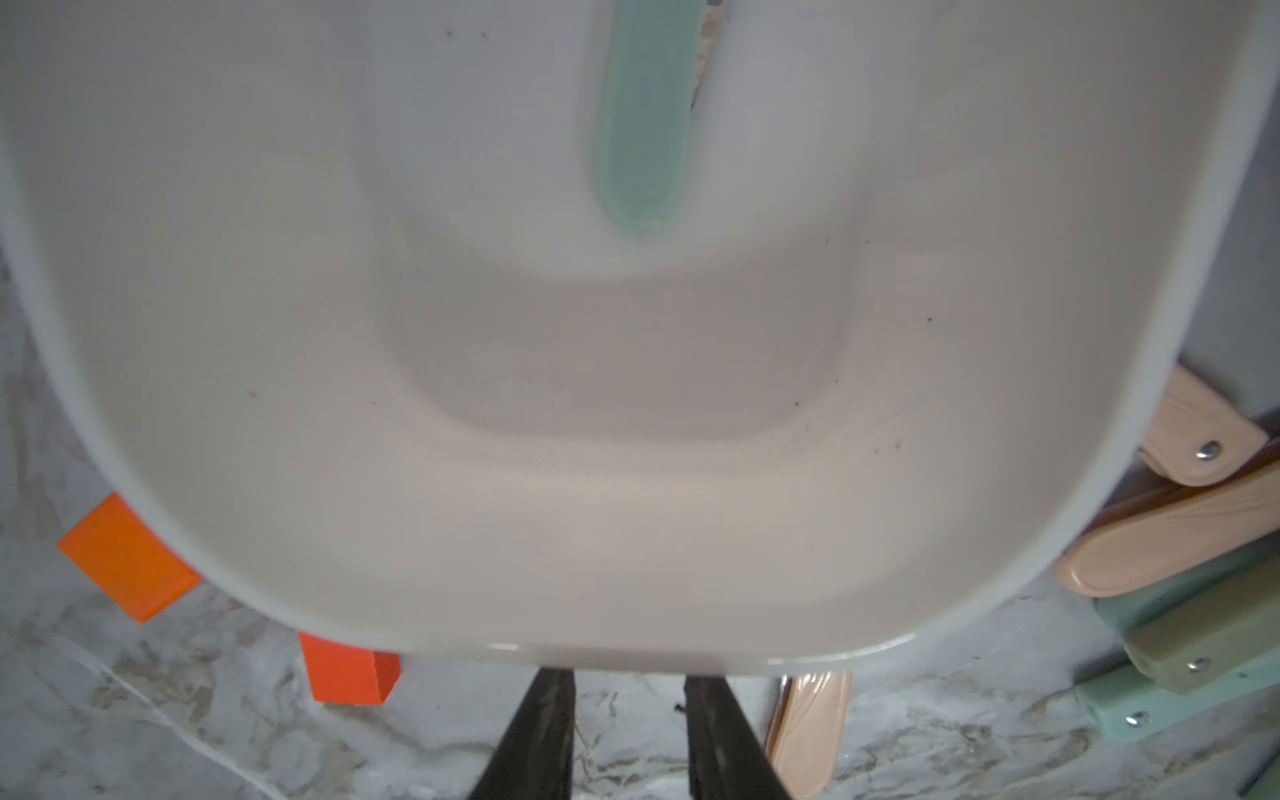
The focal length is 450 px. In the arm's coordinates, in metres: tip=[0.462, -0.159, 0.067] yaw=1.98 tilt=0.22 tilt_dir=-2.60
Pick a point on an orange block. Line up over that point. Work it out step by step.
Orange block: pixel (353, 676)
Going straight down, the gripper lands at: (637, 541)
Gap right in the image ≈ -0.094 m
Gap up in the image ≈ -0.043 m
Image right, in the arm's axes = (cos(yaw), sin(yaw)) = (cos(1.98), sin(1.98)) = (-0.398, 0.917)
Image up, in the arm's axes = (-sin(yaw), cos(yaw)) = (-0.917, -0.398)
Move = gap right × image right + gap up × image up = -0.094 × (-0.398, 0.917) + (-0.043) × (-0.917, -0.398) = (0.077, -0.069) m
Goal = tip + move = (0.462, -0.159) + (0.077, -0.069) = (0.539, -0.228) m
Distance to move = √(0.077² + (-0.069)²) = 0.103 m
Lined up already (within 0.02 m)? 0.103 ≥ 0.02, so no
